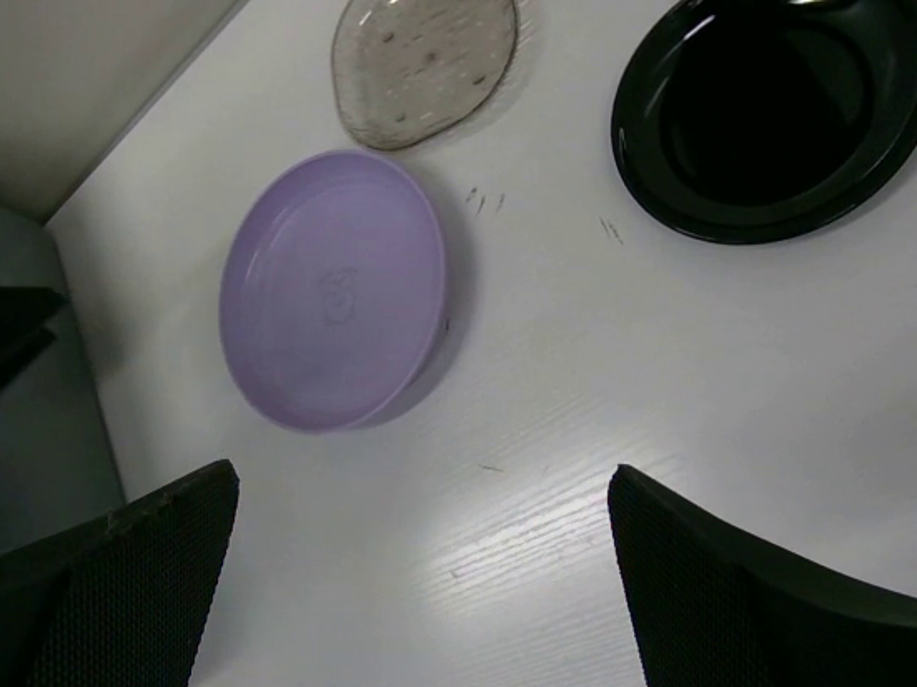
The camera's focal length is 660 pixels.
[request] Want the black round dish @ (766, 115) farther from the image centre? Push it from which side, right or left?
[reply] Left
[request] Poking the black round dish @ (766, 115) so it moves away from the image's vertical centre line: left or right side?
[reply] Left
